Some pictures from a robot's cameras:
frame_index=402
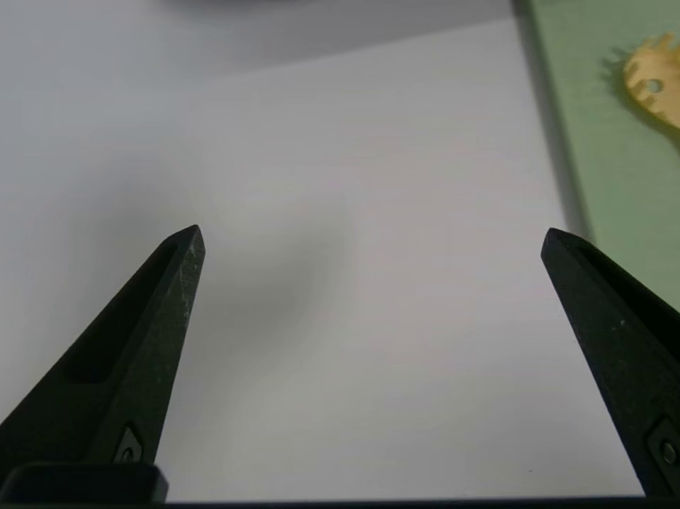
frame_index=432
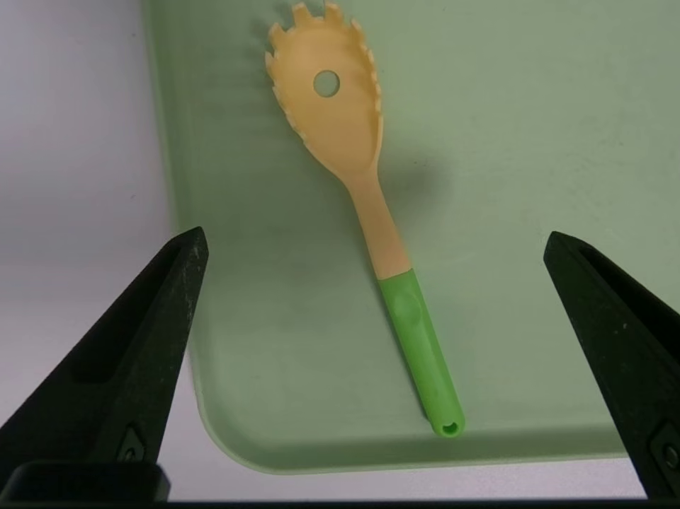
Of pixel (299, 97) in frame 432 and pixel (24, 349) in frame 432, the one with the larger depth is pixel (24, 349) in frame 432.
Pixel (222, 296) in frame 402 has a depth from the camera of 29.2 cm.
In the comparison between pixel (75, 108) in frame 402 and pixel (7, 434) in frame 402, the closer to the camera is pixel (7, 434) in frame 402.
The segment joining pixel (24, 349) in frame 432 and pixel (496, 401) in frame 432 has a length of 20.8 cm.
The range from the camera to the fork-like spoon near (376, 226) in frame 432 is 17.2 cm.
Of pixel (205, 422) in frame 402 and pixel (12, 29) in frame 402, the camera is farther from pixel (12, 29) in frame 402.
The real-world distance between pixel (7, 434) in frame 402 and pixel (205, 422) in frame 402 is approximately 23.0 cm.
